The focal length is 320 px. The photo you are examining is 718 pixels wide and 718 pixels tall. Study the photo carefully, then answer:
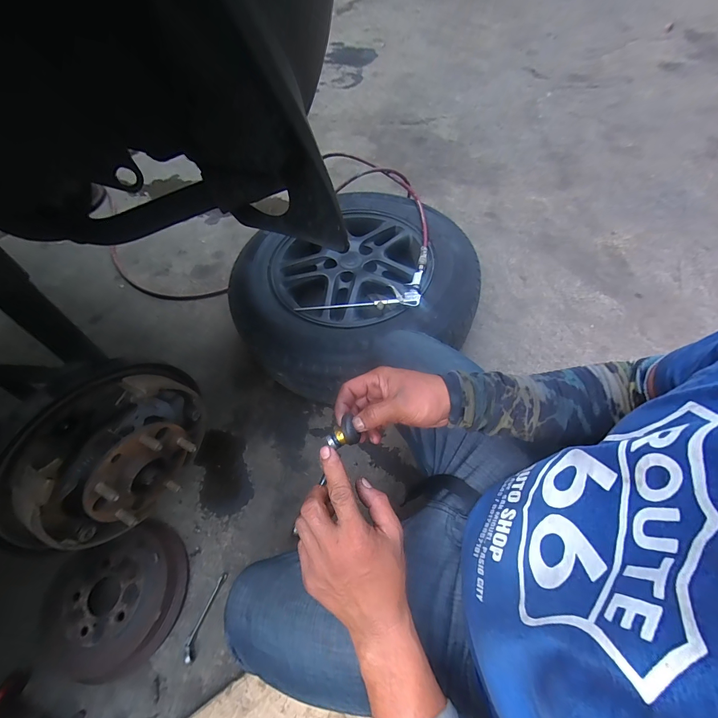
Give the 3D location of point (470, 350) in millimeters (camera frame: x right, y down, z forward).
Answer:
(332, -25, 963)

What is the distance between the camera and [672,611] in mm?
144

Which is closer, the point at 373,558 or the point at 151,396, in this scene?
the point at 373,558

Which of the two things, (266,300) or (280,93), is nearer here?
(280,93)

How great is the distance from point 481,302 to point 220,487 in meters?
0.931

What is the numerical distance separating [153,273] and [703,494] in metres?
1.522

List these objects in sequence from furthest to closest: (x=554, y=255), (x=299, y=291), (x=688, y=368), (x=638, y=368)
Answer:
(x=554, y=255), (x=299, y=291), (x=638, y=368), (x=688, y=368)

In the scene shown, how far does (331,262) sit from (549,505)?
0.761 meters

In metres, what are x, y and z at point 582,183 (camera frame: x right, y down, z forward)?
(0.909, -0.712, 1.319)

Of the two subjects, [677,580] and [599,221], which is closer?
[677,580]

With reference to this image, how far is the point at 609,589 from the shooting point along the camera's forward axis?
179mm

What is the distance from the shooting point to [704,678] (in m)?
0.123

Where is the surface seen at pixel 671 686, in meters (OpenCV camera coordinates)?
(0.127, 0.134, 0.132)

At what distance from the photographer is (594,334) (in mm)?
958

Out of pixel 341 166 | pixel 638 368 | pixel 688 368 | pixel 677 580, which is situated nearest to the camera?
pixel 677 580

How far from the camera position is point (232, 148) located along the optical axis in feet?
1.492

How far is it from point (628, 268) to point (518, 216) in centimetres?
41.8

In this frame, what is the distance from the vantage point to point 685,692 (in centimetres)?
12.8

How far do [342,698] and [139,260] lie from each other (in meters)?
1.481

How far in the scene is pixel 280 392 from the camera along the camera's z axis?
0.920 meters

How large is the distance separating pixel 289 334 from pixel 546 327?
77.5 cm

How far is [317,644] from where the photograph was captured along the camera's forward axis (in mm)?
401

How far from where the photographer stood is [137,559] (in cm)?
67.9
